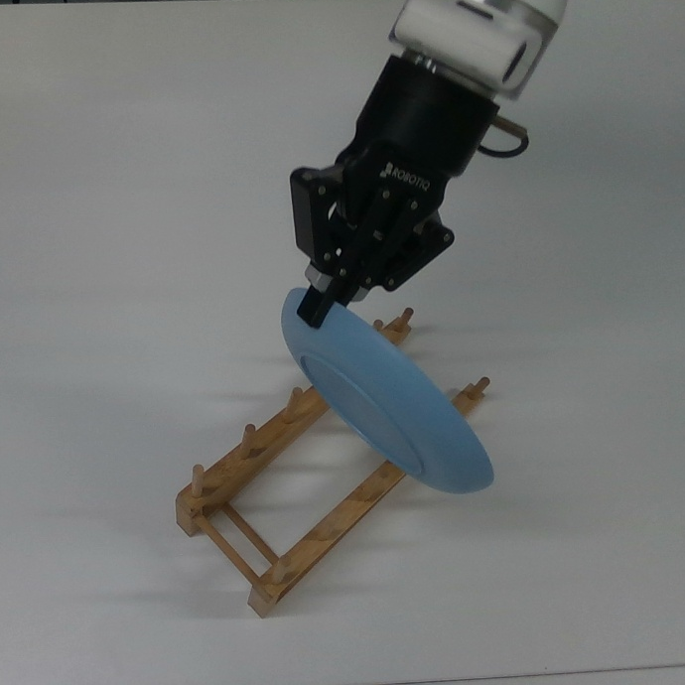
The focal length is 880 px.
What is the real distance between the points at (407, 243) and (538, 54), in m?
0.143
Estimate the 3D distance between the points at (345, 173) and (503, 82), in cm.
10.3
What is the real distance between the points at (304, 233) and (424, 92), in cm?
11.3
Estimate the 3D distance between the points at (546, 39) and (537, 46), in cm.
1.5
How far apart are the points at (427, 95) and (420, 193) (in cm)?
7.0
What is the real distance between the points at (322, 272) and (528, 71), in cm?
17.1
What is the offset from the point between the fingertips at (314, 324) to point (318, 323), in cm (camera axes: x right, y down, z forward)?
0.1, -0.1, -1.4
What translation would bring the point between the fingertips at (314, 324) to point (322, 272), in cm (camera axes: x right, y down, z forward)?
0.3, -3.3, -2.1
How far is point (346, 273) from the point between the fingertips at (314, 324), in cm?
4.5
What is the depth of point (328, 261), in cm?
55.9
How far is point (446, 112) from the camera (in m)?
0.515
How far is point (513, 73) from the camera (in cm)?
49.9
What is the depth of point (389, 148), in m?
0.537
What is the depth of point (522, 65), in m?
0.500
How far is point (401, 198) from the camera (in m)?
0.560
